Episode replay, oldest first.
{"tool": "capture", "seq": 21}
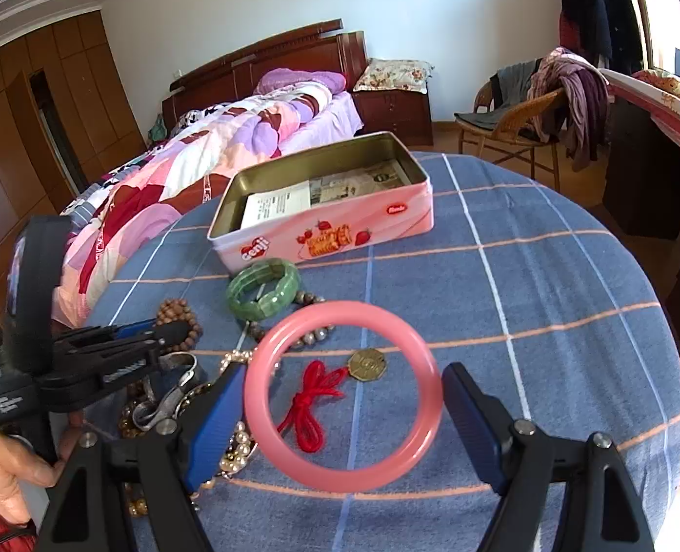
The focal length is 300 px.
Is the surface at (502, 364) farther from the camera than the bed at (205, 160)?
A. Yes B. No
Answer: B
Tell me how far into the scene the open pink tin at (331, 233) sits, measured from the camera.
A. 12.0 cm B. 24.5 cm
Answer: B
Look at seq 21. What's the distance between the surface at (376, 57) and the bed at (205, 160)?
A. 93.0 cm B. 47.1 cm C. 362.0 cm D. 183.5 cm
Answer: D
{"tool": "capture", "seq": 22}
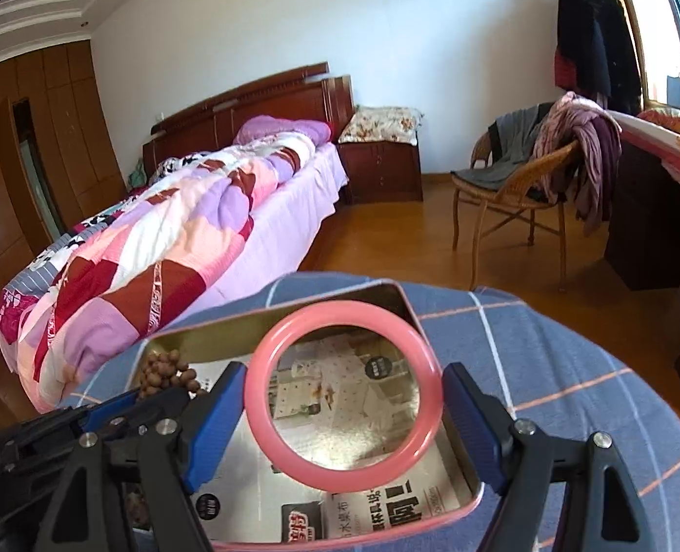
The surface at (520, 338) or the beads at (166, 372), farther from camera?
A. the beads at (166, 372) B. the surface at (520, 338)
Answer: B
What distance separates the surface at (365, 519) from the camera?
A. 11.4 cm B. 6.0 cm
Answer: A
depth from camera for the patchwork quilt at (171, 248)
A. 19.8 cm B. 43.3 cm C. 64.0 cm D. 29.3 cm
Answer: C
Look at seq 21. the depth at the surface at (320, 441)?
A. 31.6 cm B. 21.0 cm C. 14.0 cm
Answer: C
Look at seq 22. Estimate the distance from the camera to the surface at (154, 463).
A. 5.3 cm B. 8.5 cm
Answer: A
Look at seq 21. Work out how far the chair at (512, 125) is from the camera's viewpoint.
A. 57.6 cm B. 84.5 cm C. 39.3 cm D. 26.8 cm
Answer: B
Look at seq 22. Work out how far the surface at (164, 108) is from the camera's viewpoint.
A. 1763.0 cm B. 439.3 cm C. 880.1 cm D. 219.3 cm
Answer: D
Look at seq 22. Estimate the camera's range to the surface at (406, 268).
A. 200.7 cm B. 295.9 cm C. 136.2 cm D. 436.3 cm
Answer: C
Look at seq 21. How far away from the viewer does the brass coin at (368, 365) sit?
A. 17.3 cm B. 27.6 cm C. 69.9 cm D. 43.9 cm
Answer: A
